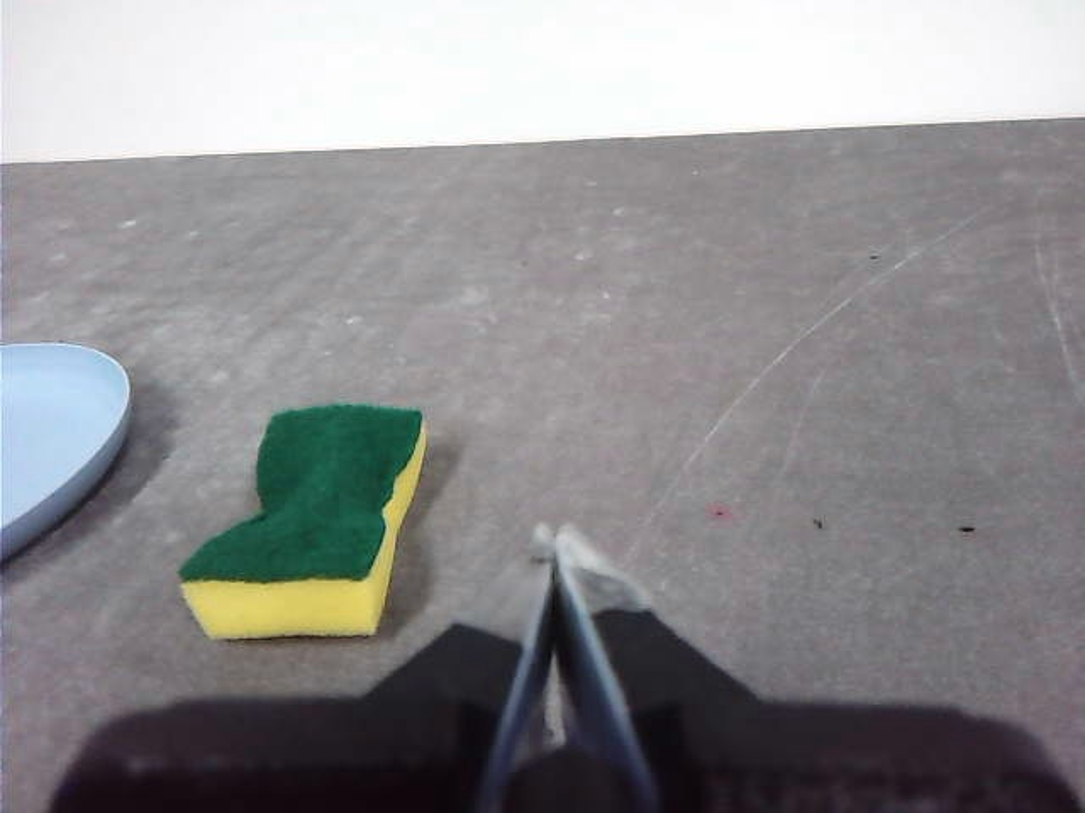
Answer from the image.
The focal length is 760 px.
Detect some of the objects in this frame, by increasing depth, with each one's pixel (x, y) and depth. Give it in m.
- green and yellow sponge: [336, 483], 0.291 m
- light blue plate: [65, 407], 0.406 m

